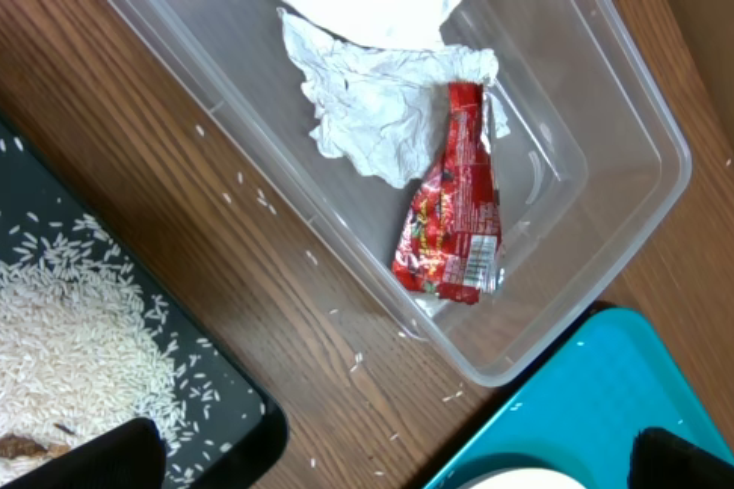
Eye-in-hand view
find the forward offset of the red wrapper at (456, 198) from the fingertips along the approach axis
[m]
0.229m
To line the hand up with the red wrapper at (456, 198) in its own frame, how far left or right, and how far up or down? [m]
0.037m to the right / 0.022m down
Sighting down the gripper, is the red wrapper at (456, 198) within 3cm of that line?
no
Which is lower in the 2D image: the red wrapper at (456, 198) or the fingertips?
the fingertips
